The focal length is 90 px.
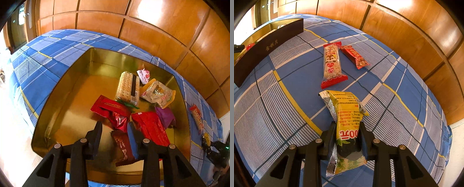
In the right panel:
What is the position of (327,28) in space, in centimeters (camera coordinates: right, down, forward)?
(-7.3, -27.5, 24.7)

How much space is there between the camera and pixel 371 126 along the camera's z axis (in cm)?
13.5

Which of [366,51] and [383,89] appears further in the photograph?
[366,51]

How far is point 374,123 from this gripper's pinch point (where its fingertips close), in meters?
0.045

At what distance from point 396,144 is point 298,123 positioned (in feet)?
0.554

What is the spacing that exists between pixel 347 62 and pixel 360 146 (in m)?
0.167

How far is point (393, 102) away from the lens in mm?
169

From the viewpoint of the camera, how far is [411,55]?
0.266m

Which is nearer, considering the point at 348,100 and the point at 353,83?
the point at 348,100

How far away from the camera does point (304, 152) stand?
0.207ft

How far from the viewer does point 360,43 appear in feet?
0.788

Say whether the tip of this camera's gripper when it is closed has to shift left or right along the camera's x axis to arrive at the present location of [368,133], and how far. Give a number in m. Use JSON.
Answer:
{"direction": "right", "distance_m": 0.022}

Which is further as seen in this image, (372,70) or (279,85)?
(372,70)

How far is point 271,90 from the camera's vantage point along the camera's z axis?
113 millimetres

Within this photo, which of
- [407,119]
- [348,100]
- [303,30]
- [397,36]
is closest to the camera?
[348,100]

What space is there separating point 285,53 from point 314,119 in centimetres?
17.6

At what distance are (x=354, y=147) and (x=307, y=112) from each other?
0.080 meters

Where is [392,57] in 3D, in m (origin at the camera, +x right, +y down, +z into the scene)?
(0.160, -0.153, 0.256)

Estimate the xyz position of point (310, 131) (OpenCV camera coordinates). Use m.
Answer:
(-0.050, 0.042, 0.109)

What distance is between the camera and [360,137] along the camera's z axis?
0.303 feet

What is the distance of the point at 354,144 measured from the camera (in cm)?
8.9

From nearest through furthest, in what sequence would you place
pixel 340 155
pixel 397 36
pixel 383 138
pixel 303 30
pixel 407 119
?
pixel 340 155 → pixel 383 138 → pixel 407 119 → pixel 303 30 → pixel 397 36

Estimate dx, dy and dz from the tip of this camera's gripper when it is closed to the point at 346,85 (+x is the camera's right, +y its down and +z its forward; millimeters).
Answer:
(-2, -64, 28)

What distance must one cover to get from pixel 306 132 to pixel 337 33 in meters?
0.309

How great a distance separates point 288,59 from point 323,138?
7.18 inches

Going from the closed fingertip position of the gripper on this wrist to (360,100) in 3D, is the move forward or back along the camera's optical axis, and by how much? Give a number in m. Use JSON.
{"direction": "forward", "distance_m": 0.023}

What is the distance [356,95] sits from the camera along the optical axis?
154mm
